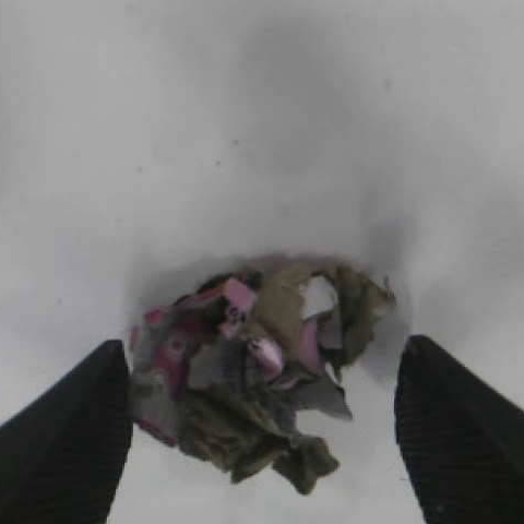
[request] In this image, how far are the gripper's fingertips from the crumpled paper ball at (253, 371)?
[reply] 15 mm
